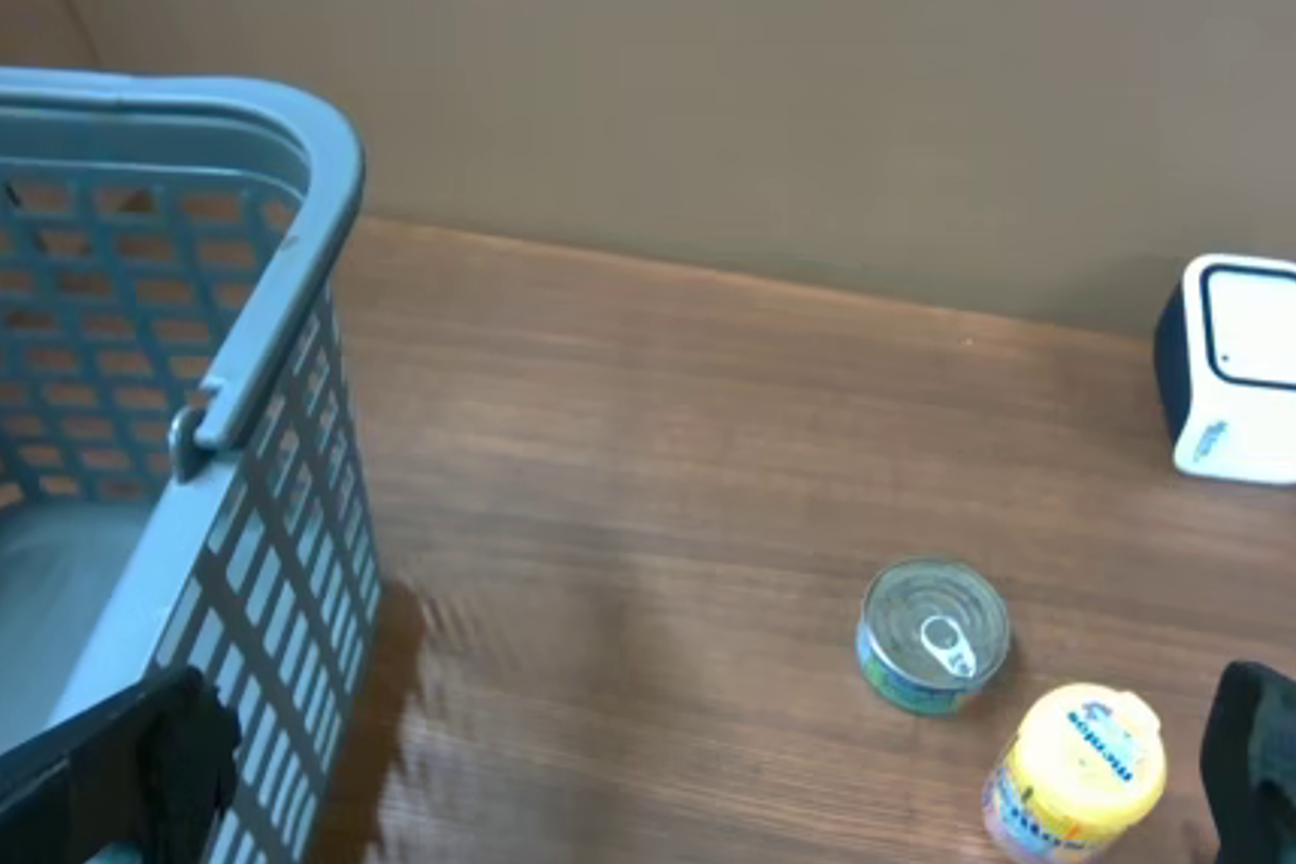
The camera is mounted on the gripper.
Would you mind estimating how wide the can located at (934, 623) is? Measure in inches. 3.0 in
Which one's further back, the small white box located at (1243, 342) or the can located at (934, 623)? the small white box
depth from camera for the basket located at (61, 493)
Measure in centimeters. 52.2 cm
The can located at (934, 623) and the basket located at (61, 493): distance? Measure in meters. 0.468 m
